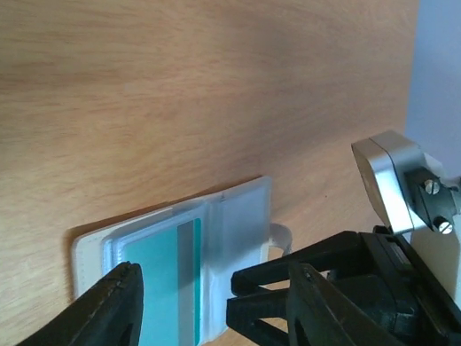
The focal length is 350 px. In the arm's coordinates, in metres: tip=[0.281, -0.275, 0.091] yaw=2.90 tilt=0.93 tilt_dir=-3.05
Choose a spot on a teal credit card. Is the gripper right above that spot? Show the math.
Teal credit card: at (168, 255)
Where the gripper would land: (62, 215)
Error right in the picture: about 0.051 m
Error up in the picture: about -0.034 m
Picture right, in the arm's axes = (cos(yaw), sin(yaw)) = (cos(2.90), sin(2.90)) = (-0.971, 0.239)
Picture up, in the arm's axes = (-sin(yaw), cos(yaw)) = (-0.239, -0.971)
Move = error right * picture right + error up * picture up = 0.051 * (-0.971, 0.239) + (-0.034) * (-0.239, -0.971) = (-0.041, 0.045) m
Goal = tip + move = (0.281, -0.275) + (-0.041, 0.045) = (0.240, -0.230) m
Length of the move = sqrt((-0.041)^2 + 0.045^2) = 0.061 m
Lined up (within 0.02 m)? 0.061 >= 0.02, so no
